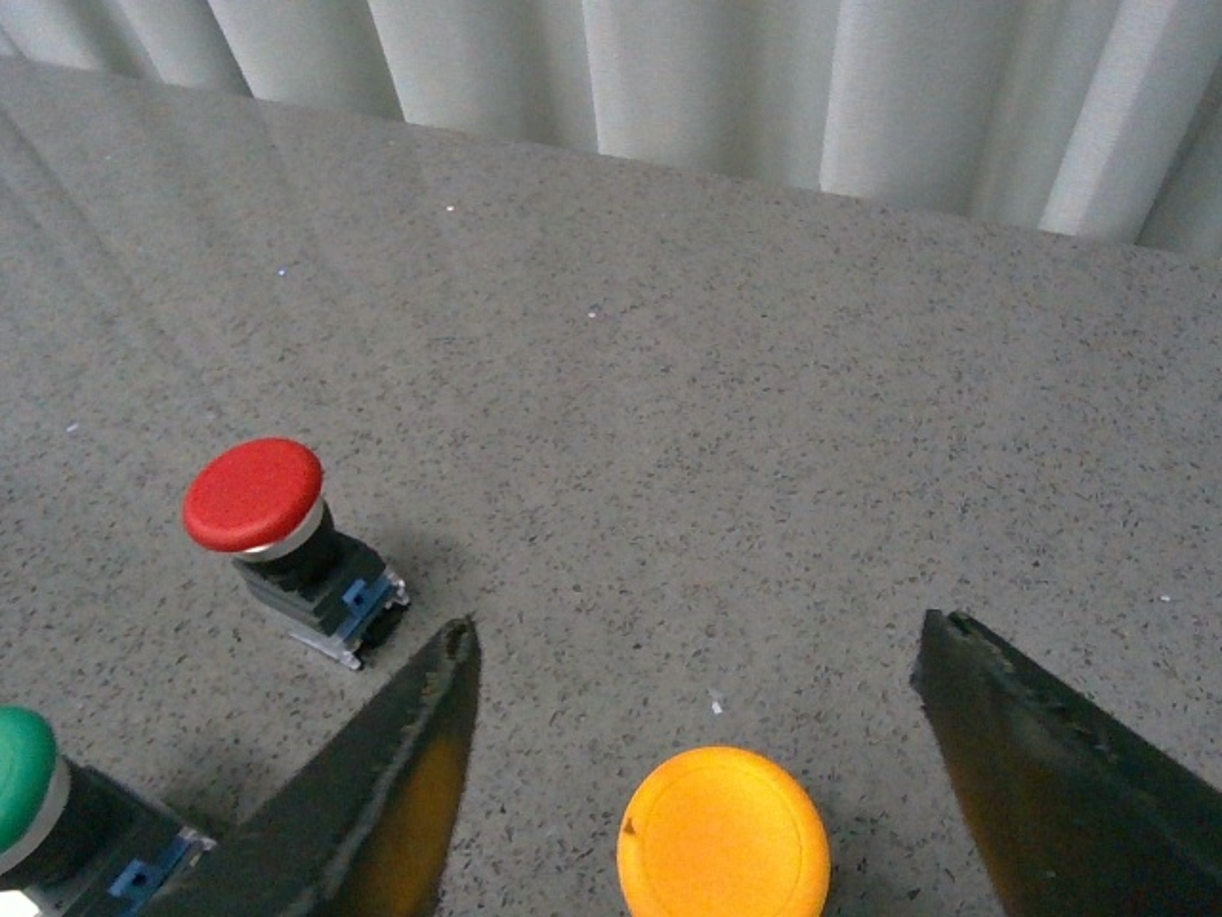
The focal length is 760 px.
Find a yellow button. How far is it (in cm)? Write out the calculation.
Pixel: (722, 835)
Edges: (621, 831), (825, 831)
Size in the image = 825 - 621 = 204 px
True size ~ 3.8 cm
Depth = focal length * true size / size in the image = 760 * 3.8 / 204 = 14.2 cm
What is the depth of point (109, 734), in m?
0.247
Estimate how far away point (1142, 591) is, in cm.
24.4
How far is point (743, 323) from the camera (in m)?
0.352
